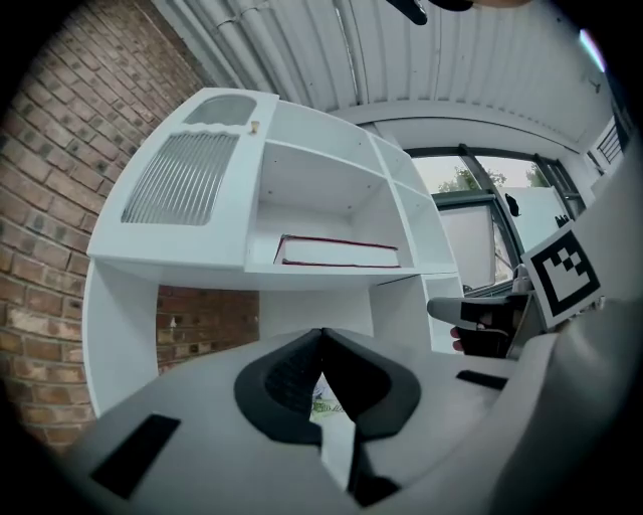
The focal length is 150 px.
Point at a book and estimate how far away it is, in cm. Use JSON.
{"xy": [338, 250], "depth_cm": 28.8}
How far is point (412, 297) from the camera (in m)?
0.39
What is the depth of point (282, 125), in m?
0.53
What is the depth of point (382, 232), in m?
0.49
